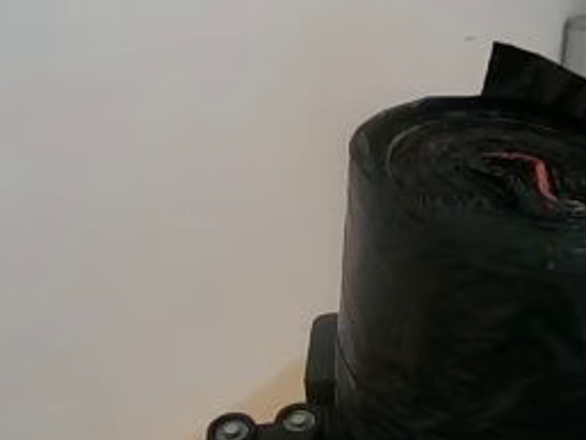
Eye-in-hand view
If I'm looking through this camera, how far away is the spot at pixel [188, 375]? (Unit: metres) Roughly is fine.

0.45 metres.

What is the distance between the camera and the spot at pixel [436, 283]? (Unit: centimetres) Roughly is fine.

12 centimetres.

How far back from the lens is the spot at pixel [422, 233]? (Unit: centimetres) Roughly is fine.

11 centimetres.

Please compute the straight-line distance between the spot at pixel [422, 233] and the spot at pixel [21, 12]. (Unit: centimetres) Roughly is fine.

25 centimetres.

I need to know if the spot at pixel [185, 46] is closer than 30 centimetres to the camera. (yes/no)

No.

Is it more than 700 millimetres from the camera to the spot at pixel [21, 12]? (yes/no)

No.

